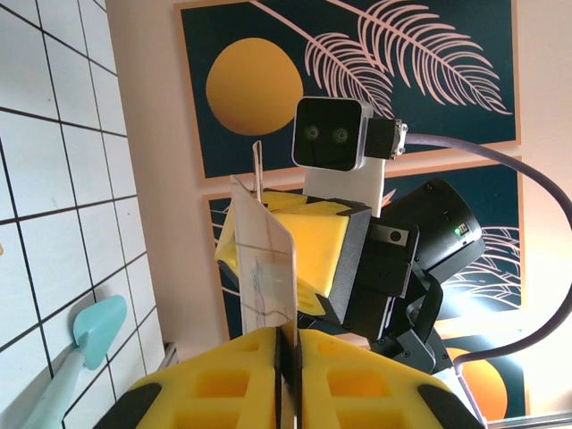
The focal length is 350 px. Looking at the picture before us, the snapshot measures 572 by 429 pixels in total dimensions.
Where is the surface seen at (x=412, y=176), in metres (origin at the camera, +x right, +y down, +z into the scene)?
(0.250, -0.078, 0.689)

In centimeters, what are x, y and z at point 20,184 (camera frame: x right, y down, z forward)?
(-24.8, -3.0, 32.8)

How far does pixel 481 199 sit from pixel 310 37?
460 mm

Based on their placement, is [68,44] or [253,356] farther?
[68,44]

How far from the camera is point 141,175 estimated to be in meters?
0.659

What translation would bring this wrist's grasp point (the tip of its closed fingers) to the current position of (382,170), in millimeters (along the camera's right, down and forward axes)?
(57, -62, 116)

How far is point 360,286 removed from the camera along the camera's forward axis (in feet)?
0.632

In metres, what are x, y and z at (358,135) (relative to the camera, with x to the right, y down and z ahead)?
(0.042, -0.045, 0.198)

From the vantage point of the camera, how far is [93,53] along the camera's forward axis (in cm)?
50.7

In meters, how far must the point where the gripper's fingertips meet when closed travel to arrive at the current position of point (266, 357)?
0.022

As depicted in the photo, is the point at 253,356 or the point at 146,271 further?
the point at 146,271

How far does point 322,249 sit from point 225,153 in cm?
56.1

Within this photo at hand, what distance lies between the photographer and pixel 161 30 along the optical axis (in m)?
0.638

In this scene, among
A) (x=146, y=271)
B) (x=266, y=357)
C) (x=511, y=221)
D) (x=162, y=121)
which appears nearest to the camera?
(x=266, y=357)

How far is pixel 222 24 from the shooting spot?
2.112ft

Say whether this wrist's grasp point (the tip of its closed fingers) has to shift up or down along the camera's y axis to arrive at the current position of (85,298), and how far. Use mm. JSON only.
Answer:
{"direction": "down", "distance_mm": 62}

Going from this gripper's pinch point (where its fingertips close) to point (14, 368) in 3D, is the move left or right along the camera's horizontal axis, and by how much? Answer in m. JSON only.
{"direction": "left", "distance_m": 0.229}

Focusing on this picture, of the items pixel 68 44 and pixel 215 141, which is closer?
pixel 68 44

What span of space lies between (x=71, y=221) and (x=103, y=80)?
0.811ft

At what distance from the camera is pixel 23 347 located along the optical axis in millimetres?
308

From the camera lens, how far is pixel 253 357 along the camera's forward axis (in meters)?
0.073

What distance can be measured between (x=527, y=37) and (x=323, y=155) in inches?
27.66

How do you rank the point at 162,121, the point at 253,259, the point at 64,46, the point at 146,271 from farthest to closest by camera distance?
the point at 162,121 → the point at 146,271 → the point at 64,46 → the point at 253,259

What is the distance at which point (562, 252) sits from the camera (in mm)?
727

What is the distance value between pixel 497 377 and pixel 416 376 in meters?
0.904

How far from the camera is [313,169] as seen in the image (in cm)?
21.9

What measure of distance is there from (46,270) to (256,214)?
348 mm
